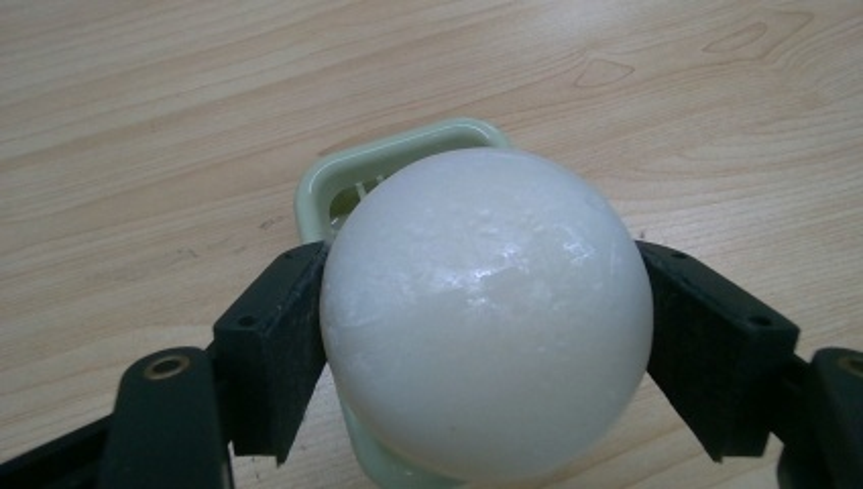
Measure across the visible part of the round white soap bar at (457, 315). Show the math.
True size: about 6.0 cm
Opposite edges: (322, 315), (650, 315)
Size in pixels = 650 - 322 = 328 px
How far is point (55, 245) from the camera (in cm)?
19.1
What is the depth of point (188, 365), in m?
0.065
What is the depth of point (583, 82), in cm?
21.1
